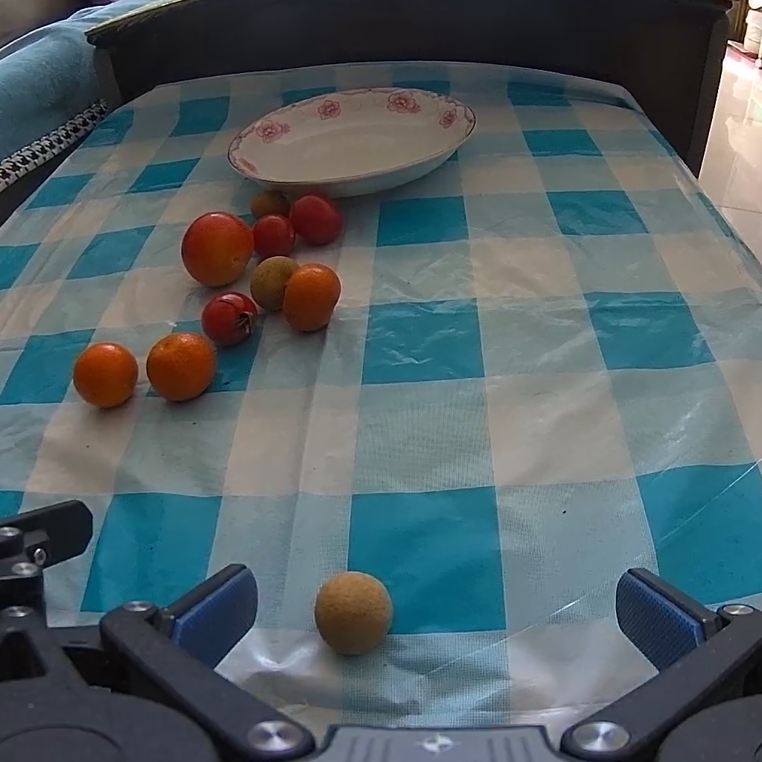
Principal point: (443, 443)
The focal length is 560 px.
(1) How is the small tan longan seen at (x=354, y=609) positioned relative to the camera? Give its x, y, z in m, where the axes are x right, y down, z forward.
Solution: (-0.026, 0.052, 0.169)
